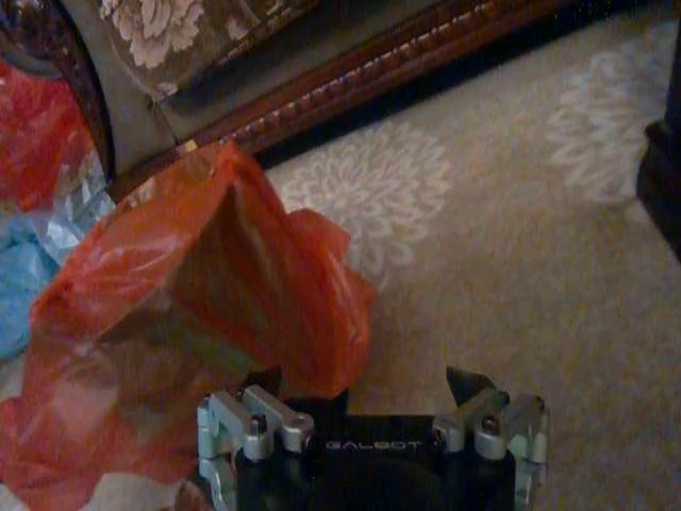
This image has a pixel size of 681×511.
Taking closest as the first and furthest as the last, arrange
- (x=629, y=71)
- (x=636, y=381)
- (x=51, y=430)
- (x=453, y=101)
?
(x=51, y=430)
(x=636, y=381)
(x=629, y=71)
(x=453, y=101)

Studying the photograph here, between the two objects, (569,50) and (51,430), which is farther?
(569,50)

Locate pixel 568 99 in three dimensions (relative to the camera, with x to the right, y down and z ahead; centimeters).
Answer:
(39.8, -21.7, 60.9)

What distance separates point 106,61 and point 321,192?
0.535 meters

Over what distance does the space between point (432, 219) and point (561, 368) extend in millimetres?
272

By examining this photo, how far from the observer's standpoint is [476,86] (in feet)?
2.504

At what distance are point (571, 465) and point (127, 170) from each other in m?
1.065

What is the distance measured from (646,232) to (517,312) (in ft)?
0.542

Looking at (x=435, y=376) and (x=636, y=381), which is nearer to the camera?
(x=636, y=381)

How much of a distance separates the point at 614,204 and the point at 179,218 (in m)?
0.519

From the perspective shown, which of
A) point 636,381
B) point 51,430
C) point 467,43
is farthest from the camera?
point 467,43

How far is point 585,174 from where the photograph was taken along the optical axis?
0.498 m

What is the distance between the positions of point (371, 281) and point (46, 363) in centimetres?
40.5

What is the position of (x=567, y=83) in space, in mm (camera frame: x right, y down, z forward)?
(414, -249, 636)

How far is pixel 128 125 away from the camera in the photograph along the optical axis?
86.0 cm

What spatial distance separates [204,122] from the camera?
0.846 m

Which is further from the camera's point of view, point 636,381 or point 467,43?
point 467,43

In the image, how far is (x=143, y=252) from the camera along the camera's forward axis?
0.968 feet

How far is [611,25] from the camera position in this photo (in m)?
0.677

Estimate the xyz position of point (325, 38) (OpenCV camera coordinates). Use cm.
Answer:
(-3.9, -35.2, 72.2)

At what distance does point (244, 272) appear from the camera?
1.013ft

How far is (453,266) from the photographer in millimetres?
507

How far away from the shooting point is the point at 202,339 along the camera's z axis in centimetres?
28.6
